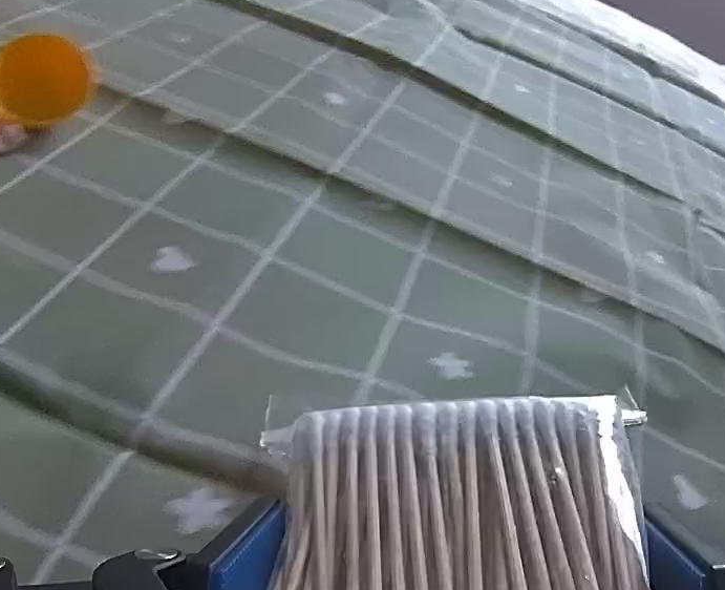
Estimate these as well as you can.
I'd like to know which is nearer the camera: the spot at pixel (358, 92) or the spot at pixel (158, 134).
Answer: spot at pixel (158, 134)
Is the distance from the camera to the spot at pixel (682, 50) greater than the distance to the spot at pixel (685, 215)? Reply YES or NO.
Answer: YES
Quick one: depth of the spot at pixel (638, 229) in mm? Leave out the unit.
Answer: 441
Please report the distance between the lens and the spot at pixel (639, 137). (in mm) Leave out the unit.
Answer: 592
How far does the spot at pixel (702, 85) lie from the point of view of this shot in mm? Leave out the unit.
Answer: 849
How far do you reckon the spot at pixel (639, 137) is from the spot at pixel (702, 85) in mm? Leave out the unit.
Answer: 337
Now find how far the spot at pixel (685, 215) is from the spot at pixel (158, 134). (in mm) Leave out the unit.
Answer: 341
